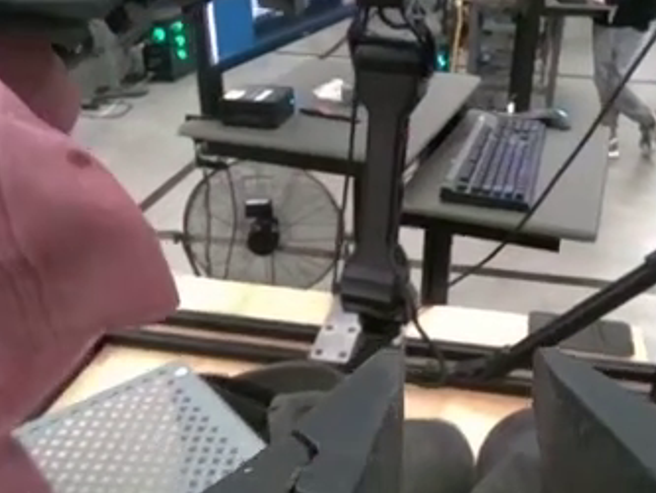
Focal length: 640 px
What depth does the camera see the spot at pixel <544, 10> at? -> Approximately 3302 millimetres.
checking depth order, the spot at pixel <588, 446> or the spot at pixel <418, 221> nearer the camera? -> The closer one is the spot at pixel <588, 446>.
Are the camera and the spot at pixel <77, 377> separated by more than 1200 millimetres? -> no
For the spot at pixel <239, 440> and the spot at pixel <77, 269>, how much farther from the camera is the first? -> 285 millimetres, approximately.
